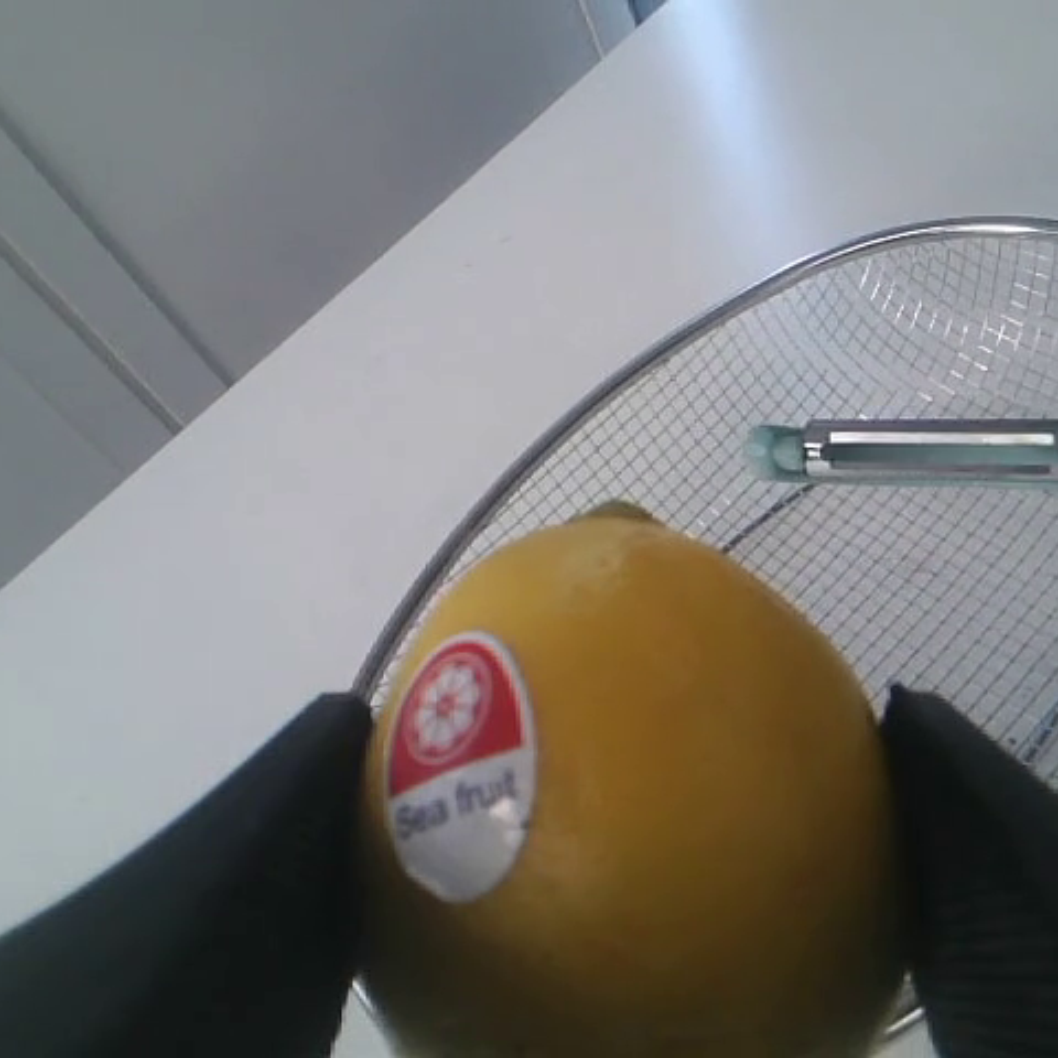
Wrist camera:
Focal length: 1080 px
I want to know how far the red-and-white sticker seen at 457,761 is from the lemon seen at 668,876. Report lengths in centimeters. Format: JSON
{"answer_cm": 2.1}
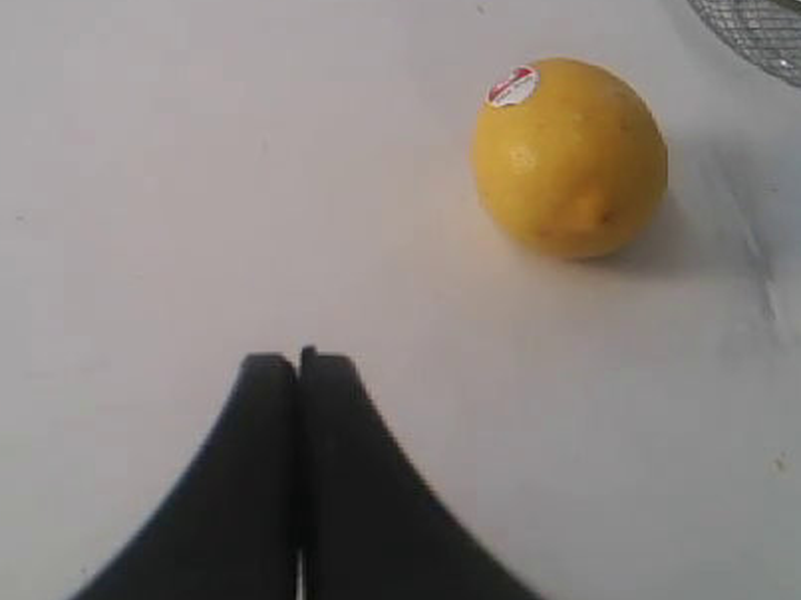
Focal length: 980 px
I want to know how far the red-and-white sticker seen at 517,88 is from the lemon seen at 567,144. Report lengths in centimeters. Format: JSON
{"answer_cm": 2.6}
